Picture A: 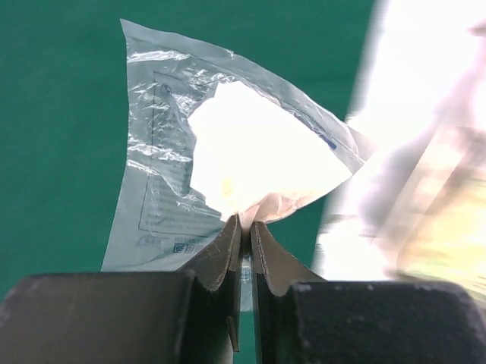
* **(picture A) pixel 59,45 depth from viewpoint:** 21.8 centimetres
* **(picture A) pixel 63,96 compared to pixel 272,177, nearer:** pixel 272,177
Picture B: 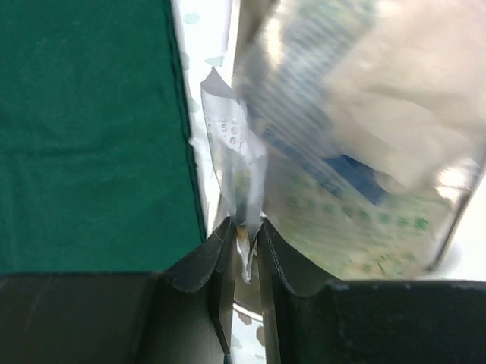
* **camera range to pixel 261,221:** 13.3 centimetres
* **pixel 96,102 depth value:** 22.0 centimetres
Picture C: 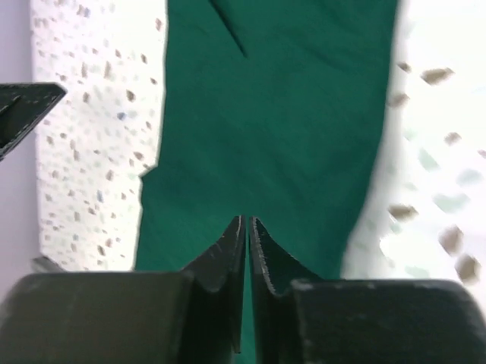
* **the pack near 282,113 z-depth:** 28.7 centimetres
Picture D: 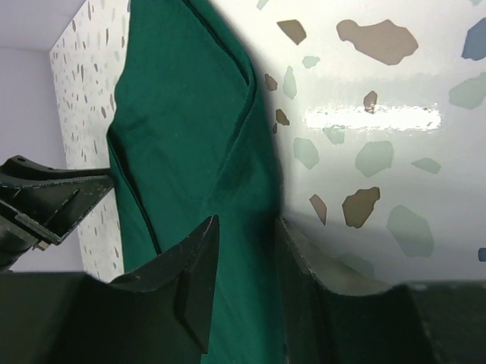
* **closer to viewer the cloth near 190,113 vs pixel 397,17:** pixel 397,17
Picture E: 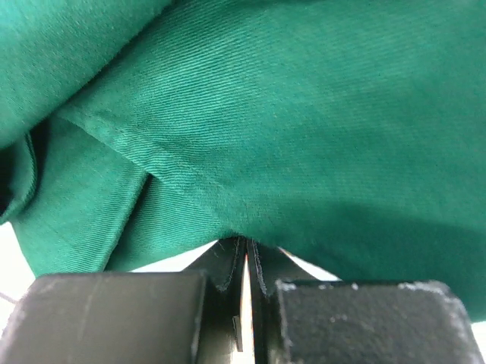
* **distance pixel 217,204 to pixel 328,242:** 4.1 centimetres
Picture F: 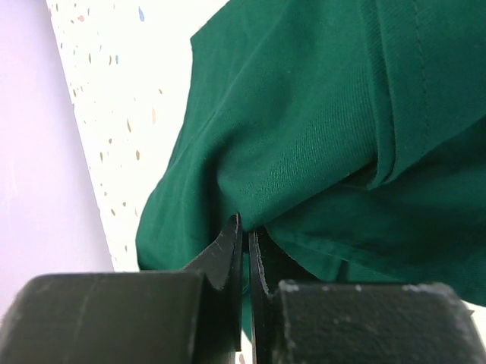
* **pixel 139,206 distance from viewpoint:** 46.3 centimetres
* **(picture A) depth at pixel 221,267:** 8.4 centimetres
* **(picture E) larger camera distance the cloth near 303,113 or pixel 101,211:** pixel 101,211
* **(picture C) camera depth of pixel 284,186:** 27.1 centimetres
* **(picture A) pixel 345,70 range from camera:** 20.8 centimetres
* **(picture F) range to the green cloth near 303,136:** 10.1 centimetres
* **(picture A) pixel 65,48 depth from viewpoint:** 21.8 centimetres
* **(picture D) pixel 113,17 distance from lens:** 29.1 centimetres
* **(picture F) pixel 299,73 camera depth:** 10.8 centimetres
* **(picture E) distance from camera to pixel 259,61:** 9.0 centimetres
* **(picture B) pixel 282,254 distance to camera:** 9.3 centimetres
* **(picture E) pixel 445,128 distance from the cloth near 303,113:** 4.3 centimetres
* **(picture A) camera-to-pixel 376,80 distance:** 21.0 centimetres
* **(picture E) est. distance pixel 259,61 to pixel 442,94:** 5.5 centimetres
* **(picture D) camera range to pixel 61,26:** 46.3 centimetres
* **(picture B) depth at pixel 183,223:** 22.7 centimetres
